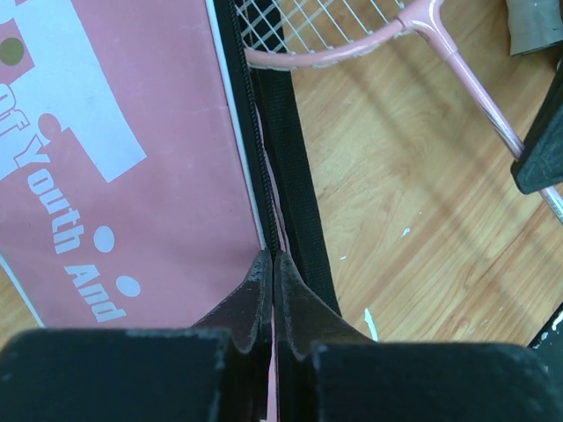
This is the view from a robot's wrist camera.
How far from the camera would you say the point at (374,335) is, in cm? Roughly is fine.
Around 26 cm.
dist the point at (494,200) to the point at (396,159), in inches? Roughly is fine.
Around 3 in.
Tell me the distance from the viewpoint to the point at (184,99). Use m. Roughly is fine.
Around 0.14 m.
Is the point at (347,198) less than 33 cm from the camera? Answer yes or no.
Yes.
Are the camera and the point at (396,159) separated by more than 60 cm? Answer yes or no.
No.
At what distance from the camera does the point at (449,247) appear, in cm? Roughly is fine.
Around 26 cm.
